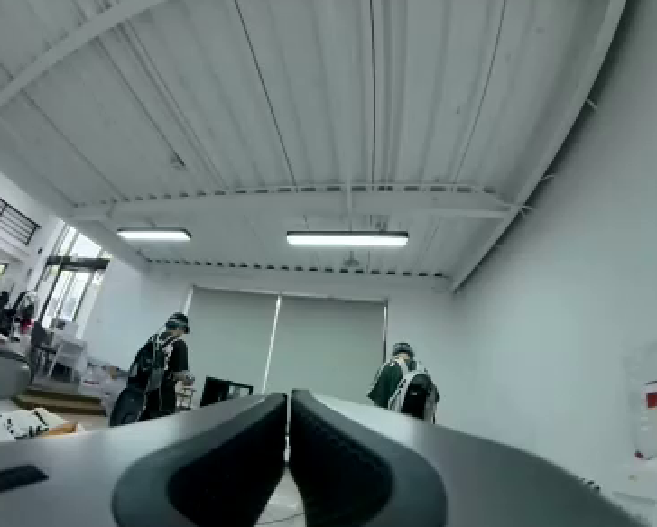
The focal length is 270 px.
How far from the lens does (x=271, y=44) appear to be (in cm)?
137.2

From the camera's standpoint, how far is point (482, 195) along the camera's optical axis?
7.592 feet

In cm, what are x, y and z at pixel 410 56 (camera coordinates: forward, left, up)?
(139.9, -52.2, 122.9)

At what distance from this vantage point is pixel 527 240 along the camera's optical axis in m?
2.198

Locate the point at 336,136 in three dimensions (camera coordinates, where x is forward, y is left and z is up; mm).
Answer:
(1999, -77, 978)

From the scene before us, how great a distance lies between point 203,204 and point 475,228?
9.652 ft

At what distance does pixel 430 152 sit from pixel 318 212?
1102 millimetres

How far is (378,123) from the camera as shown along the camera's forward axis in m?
1.854

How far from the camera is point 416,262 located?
3.621 metres

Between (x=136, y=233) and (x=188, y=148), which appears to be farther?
(x=136, y=233)

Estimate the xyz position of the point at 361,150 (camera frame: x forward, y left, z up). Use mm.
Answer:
(2096, -278, 896)

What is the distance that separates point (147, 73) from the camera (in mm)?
1457

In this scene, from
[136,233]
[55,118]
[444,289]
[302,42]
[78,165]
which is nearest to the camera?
[302,42]

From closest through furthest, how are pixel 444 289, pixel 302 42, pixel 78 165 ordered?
pixel 302 42
pixel 78 165
pixel 444 289

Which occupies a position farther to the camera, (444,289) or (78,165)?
(444,289)

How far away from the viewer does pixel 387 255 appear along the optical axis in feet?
11.653

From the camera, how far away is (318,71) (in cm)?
153.4

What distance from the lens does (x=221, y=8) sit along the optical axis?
114.5 centimetres

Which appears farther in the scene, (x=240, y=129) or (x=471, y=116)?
(x=240, y=129)

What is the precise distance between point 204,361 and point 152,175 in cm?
297.7

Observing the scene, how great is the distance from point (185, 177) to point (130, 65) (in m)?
1.239

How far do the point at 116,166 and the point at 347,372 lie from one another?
3.879 meters

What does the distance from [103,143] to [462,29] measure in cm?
306.5
